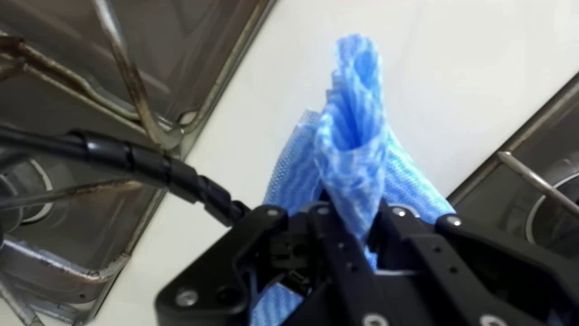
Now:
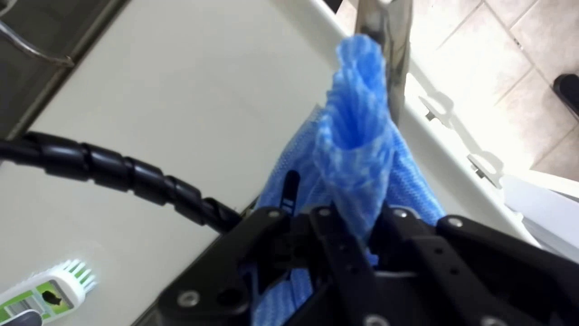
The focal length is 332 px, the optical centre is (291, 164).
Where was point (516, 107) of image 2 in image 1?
out of view
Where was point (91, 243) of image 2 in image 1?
hidden
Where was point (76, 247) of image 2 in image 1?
hidden
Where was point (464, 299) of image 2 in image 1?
on the gripper
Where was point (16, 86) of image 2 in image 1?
[201, 38]
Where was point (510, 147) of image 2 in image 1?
out of view
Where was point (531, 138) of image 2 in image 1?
out of view
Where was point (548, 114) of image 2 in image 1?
out of view
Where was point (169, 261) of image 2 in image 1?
hidden
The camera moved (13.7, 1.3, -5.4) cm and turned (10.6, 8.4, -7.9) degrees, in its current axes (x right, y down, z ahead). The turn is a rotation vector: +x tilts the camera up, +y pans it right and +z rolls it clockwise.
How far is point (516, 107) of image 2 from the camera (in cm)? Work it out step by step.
In image 1: out of view, so can't triangulate
Estimated depth ≈ 123.6 cm
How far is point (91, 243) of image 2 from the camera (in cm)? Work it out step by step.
In image 1: hidden, so can't triangulate
Estimated depth ≈ 28.5 cm
